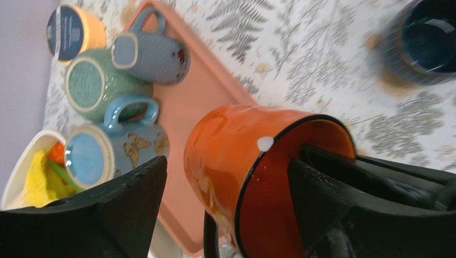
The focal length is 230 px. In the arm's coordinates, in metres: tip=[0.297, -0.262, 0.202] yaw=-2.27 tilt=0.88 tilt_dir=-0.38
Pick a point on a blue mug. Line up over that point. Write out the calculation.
Blue mug: at (418, 47)
Spot straight below the gripper: (274, 139)
Gap right in the image ≈ 0.158 m
Gap up in the image ≈ 0.106 m
Image right, in the arm's axes = (cos(yaw), sin(yaw)) = (cos(-2.27), sin(-2.27)) = (-0.644, -0.765)
Image up, in the arm's axes = (-sin(yaw), cos(yaw)) = (0.765, -0.644)
Move = gap right * image right + gap up * image up = 0.158 * (-0.644, -0.765) + 0.106 * (0.765, -0.644) = (-0.021, -0.189) m
Goal = tip + move = (0.297, -0.262) + (-0.021, -0.189) = (0.276, -0.451) m
Distance to move = sqrt((-0.021)^2 + (-0.189)^2) = 0.190 m
Lined up to begin with (within 0.02 m)? 0.190 >= 0.02, so no
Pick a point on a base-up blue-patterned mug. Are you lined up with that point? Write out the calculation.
Base-up blue-patterned mug: at (109, 147)
Spot straight below the gripper: (274, 139)
Gap right in the image ≈ -0.167 m
Gap up in the image ≈ -0.005 m
Image right, in the arm's axes = (cos(yaw), sin(yaw)) = (cos(-2.27), sin(-2.27)) = (-0.644, -0.765)
Image up, in the arm's axes = (-sin(yaw), cos(yaw)) = (0.765, -0.644)
Move = gap right * image right + gap up * image up = -0.167 * (-0.644, -0.765) + (-0.005) * (0.765, -0.644) = (0.104, 0.131) m
Goal = tip + move = (0.297, -0.262) + (0.104, 0.131) = (0.401, -0.131) m
Distance to move = sqrt(0.104^2 + 0.131^2) = 0.167 m
Lined up (within 0.02 m)? 0.167 >= 0.02, so no
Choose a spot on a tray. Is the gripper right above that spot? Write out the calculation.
Tray: at (209, 88)
Spot straight below the gripper: (274, 139)
Gap right in the image ≈ -0.090 m
Gap up in the image ≈ 0.071 m
Image right, in the arm's axes = (cos(yaw), sin(yaw)) = (cos(-2.27), sin(-2.27)) = (-0.644, -0.765)
Image up, in the arm's axes = (-sin(yaw), cos(yaw)) = (0.765, -0.644)
Move = gap right * image right + gap up * image up = -0.090 * (-0.644, -0.765) + 0.071 * (0.765, -0.644) = (0.112, 0.023) m
Goal = tip + move = (0.297, -0.262) + (0.112, 0.023) = (0.409, -0.239) m
Distance to move = sqrt(0.112^2 + 0.023^2) = 0.114 m
Lined up (within 0.02 m)? 0.114 >= 0.02, so no
